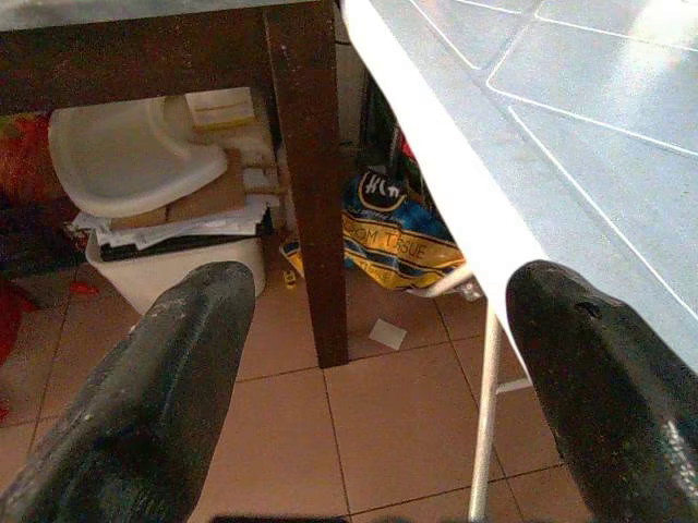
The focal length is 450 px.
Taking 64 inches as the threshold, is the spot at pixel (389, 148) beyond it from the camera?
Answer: No
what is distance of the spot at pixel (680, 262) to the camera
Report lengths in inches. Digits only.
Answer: 5.4
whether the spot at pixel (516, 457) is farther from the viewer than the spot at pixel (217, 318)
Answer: Yes
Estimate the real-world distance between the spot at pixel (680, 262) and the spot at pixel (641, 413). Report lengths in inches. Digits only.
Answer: 4.0
